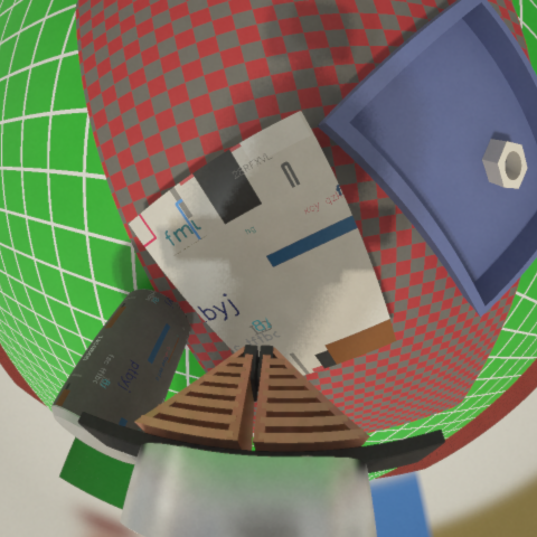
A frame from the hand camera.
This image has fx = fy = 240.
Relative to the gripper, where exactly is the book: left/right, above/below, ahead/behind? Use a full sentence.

For the jaws to reach the book, they need to travel 0.004 meters right, 0.031 meters up and 0.049 meters forward.

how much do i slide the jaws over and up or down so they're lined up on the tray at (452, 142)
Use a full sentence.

Depth aside, aligning with the tray needs a move of 0.119 meters right and 0.103 meters up.

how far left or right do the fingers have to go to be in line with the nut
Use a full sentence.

Measured left/right from the fingertips, the nut sits 0.149 meters right.

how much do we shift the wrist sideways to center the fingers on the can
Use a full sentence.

The lateral offset of the can from the gripper fingertips is 0.081 meters left.

